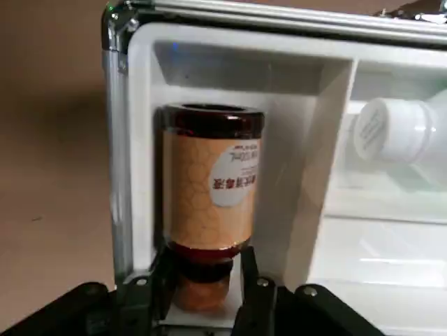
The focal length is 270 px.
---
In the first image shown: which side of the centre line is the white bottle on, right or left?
right

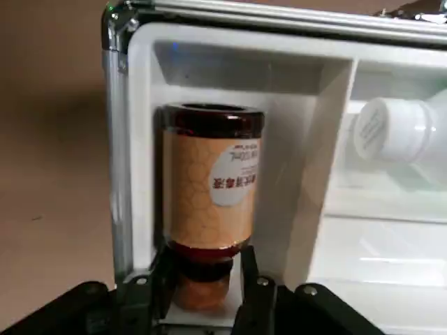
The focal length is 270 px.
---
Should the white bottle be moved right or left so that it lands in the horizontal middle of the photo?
left

